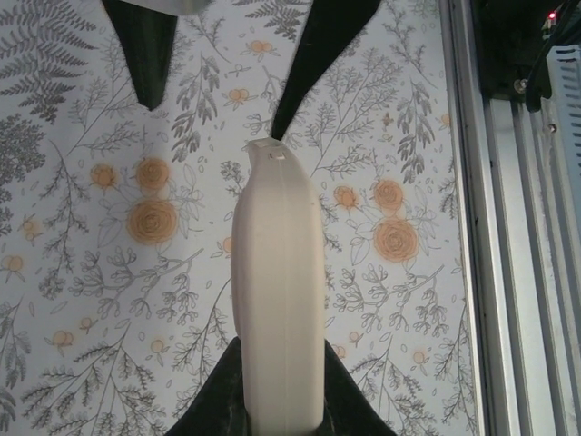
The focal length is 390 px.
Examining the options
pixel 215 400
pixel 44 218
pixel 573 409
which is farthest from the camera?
pixel 573 409

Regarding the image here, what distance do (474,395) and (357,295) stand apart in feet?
0.394

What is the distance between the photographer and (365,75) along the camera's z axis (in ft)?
1.253

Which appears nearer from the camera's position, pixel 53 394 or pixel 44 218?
pixel 53 394

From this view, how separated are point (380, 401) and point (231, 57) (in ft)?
1.051

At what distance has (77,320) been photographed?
0.280 m

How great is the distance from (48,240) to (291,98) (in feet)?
0.773

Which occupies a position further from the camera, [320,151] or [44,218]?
[320,151]

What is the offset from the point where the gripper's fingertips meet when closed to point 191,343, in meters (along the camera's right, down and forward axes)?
(-0.072, 0.059, 0.194)

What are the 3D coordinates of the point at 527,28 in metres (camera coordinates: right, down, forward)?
(0.234, -0.187, 0.395)

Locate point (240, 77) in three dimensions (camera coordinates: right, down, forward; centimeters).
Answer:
(-4.7, -12.9, 35.8)

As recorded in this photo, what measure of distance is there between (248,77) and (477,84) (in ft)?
0.753

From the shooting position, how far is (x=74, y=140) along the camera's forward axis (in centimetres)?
31.6

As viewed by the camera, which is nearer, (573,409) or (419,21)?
(573,409)

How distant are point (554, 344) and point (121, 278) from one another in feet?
1.172

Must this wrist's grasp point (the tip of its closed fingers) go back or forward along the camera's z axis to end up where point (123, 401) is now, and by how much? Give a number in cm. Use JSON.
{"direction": "forward", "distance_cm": 17.6}

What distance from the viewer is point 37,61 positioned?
0.329m

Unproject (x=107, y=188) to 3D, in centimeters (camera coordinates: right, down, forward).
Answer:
(-14.8, -2.4, 31.0)

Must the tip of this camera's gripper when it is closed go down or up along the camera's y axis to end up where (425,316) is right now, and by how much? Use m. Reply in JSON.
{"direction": "down", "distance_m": 0.046}

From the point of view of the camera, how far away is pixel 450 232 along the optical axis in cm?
35.2

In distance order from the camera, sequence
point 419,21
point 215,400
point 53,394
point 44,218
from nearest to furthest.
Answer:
point 215,400
point 53,394
point 44,218
point 419,21

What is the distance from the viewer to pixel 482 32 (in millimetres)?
410

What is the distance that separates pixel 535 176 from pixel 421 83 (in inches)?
5.46

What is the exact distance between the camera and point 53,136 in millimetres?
314

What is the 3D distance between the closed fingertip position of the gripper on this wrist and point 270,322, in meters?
0.046

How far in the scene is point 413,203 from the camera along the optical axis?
35.3 cm

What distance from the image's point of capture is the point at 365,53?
390mm
